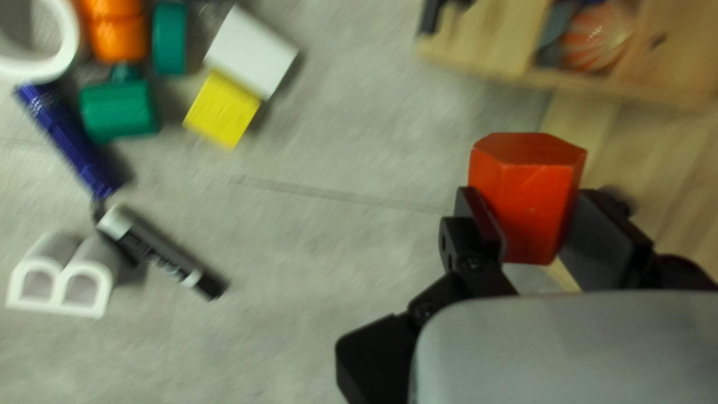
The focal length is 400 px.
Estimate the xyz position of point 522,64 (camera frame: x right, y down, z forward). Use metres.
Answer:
(0.087, -0.074, 0.213)

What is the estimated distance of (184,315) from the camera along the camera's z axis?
392 millimetres

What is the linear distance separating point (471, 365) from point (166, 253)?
331mm

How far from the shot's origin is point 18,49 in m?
0.268

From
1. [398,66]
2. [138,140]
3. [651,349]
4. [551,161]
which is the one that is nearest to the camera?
[651,349]

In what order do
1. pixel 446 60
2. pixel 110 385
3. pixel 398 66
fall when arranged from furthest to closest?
pixel 110 385 > pixel 398 66 > pixel 446 60

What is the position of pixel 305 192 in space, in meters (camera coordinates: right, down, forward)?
(-0.050, -0.010, 0.372)

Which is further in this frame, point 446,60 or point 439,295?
point 446,60

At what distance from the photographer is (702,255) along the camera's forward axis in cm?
27.5

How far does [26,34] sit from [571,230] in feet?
1.133

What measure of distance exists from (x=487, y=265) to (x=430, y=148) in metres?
0.284

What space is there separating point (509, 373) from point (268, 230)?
33.0cm

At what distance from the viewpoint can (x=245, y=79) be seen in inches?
11.60

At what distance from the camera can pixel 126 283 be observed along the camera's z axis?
0.361m

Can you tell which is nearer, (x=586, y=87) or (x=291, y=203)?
(x=586, y=87)

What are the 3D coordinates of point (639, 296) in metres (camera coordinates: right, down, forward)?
(0.057, 0.019, 0.082)

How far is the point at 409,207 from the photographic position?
410 mm

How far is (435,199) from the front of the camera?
41.5 centimetres

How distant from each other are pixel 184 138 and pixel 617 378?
326 mm

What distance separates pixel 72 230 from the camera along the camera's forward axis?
329mm

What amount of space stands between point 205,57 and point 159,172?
0.106 meters

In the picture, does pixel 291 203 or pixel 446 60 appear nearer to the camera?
pixel 446 60

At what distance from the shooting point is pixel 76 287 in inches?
12.44
